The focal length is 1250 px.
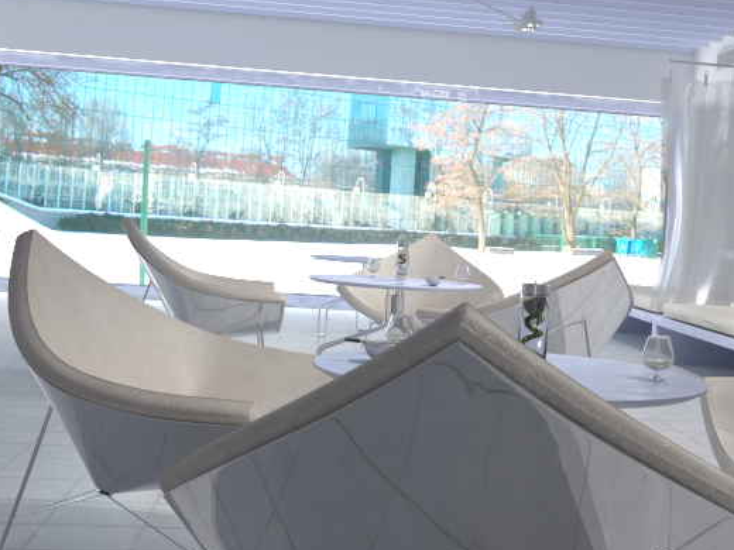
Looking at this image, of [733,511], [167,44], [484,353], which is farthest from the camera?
[167,44]

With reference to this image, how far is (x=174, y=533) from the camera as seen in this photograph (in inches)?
128

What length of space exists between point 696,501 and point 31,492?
268 cm

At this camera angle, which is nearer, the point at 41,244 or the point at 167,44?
the point at 41,244

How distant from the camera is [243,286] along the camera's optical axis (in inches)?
251

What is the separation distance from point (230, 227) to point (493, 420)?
1130cm

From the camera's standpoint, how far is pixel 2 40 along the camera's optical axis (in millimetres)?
10517

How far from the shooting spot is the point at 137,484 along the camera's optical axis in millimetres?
2684

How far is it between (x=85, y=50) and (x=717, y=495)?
983 cm

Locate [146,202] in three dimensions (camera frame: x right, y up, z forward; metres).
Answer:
(-2.13, 0.71, 12.41)

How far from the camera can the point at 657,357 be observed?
2552 millimetres

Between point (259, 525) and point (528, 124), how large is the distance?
37.3ft

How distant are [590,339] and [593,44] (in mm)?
6135

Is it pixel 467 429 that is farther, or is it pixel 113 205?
pixel 113 205

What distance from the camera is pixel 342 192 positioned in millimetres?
12494

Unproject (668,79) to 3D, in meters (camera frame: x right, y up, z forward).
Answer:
(1.96, 1.28, 7.99)

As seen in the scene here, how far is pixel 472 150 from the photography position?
1253 cm

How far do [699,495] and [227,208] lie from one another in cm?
1129

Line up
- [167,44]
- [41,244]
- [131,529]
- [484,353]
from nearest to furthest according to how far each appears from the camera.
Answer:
[484,353] < [41,244] < [131,529] < [167,44]

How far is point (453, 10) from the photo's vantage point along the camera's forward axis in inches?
378

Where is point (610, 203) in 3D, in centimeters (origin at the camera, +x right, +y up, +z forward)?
(249, 73, 1263)

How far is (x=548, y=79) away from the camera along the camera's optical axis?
35.3 ft
